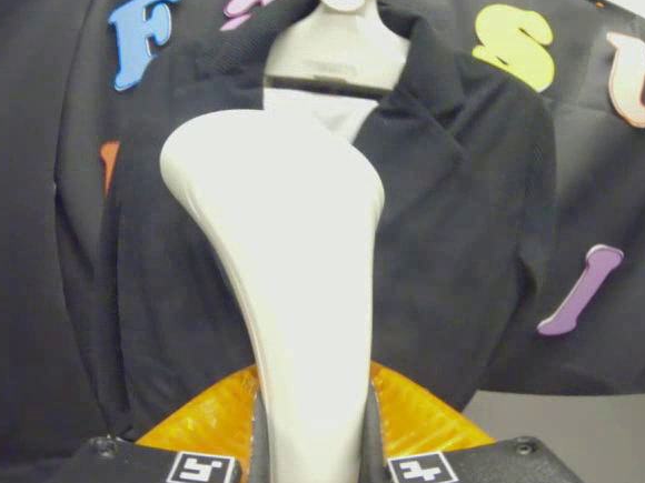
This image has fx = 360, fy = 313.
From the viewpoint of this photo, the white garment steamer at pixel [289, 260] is 11.8 cm away.
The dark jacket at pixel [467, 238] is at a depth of 24.8 cm.
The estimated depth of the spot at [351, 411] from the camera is 10.5 cm.
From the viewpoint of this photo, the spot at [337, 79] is 25.9 cm away.
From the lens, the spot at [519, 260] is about 24.4 cm away.
